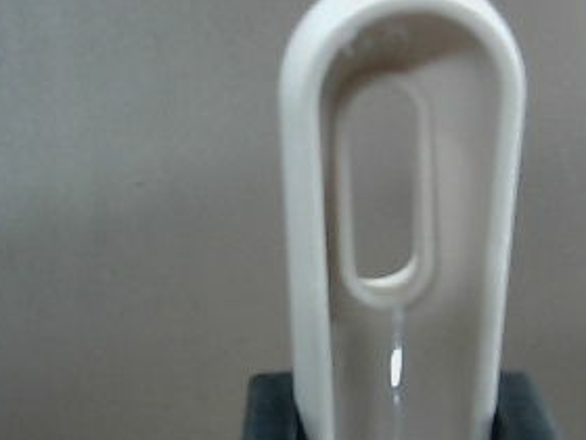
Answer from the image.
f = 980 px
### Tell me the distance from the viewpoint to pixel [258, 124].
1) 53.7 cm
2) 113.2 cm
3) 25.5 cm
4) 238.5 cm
3

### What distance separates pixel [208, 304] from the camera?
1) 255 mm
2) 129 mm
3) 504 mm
1

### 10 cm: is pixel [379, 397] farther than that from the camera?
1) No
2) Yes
2

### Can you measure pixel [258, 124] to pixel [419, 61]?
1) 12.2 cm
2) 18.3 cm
1

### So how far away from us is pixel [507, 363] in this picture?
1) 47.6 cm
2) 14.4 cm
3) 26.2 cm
3

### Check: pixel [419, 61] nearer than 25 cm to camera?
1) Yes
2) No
1

